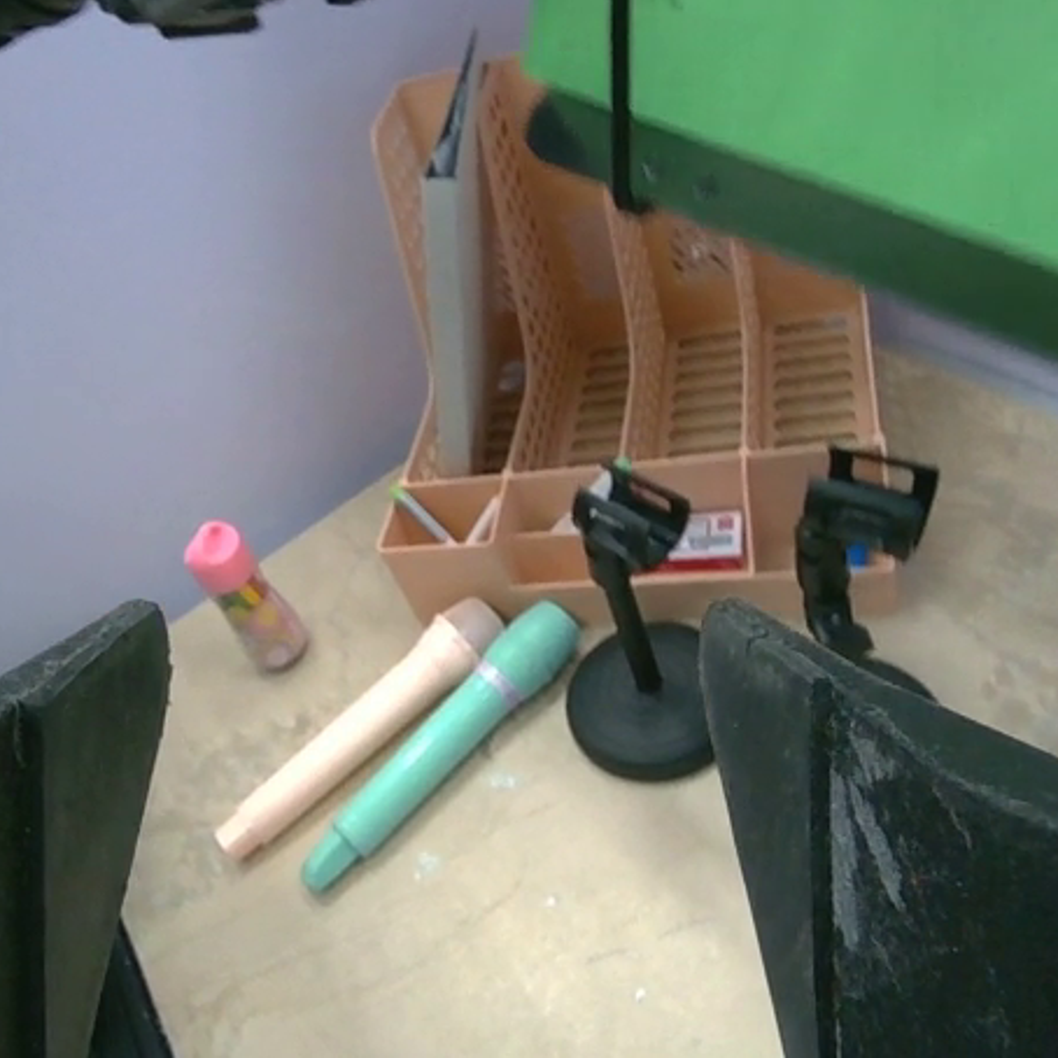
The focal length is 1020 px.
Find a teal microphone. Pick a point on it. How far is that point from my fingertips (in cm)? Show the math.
Where the fingertips would meet: at (434, 619), depth: about 15.0 cm
Teal microphone: at (525, 660), depth: about 65.3 cm
Forward = object depth - fingertip depth = 65.3 - 15.0 = 50.3 cm
Right of the fingertips: about 5.3 cm
Down from the fingertips: about 7.8 cm
Straight-line distance = sqrt(forward^2 + right^2 + down^2) = sqrt(50.3^2 + 5.3^2 + 7.8^2) = 51.2 cm
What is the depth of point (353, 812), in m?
0.621
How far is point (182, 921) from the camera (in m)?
0.643
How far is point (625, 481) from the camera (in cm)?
50.4
